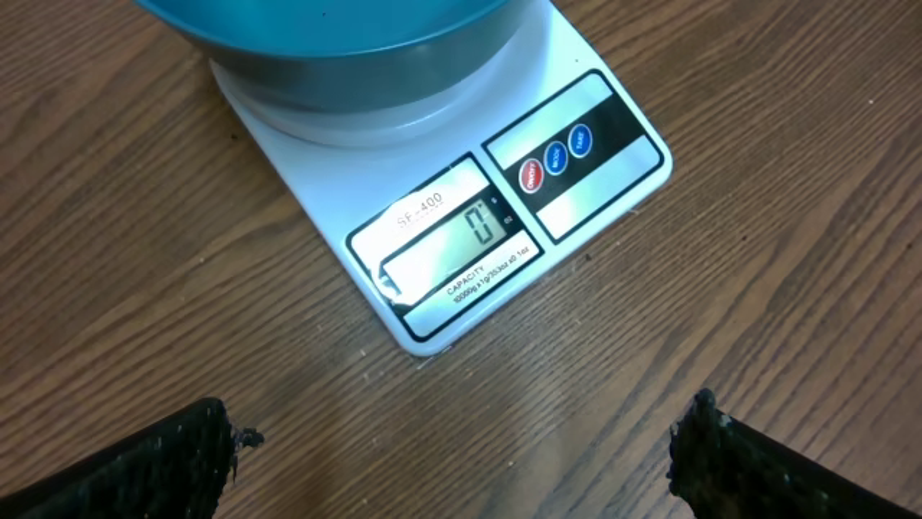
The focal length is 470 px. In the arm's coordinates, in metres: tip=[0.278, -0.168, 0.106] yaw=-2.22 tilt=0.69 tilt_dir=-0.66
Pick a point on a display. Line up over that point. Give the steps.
Display: pixel (466, 235)
Going straight down, the gripper lands at: (457, 398)
Error right in the image ≈ 0.003 m
Error up in the image ≈ 0.069 m
Image right, in the arm's axes = (cos(yaw), sin(yaw)) = (cos(-2.22), sin(-2.22)) = (-0.605, -0.797)
Image up, in the arm's axes = (-sin(yaw), cos(yaw)) = (0.797, -0.605)
Move = error right × image right + error up × image up = 0.003 × (-0.605, -0.797) + 0.069 × (0.797, -0.605) = (0.053, -0.044) m
Goal = tip + move = (0.278, -0.168) + (0.053, -0.044) = (0.331, -0.212) m
Length of the move = √(0.053² + (-0.044)²) = 0.069 m
Lined up before the move (within 0.02 m)? 0.069 ≥ 0.02, so no
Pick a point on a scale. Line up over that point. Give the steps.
Scale: pixel (455, 186)
Going straight down, the gripper lands at: (457, 398)
Error right in the image ≈ -0.002 m
Error up in the image ≈ 0.090 m
Image right, in the arm's axes = (cos(yaw), sin(yaw)) = (cos(-2.22), sin(-2.22)) = (-0.605, -0.797)
Image up, in the arm's axes = (-sin(yaw), cos(yaw)) = (0.797, -0.605)
Move = error right × image right + error up × image up = -0.002 × (-0.605, -0.797) + 0.090 × (0.797, -0.605) = (0.073, -0.053) m
Goal = tip + move = (0.278, -0.168) + (0.073, -0.053) = (0.351, -0.221) m
Length of the move = √(0.073² + (-0.053)²) = 0.090 m
Lined up before the move (within 0.02 m)? 0.090 ≥ 0.02, so no
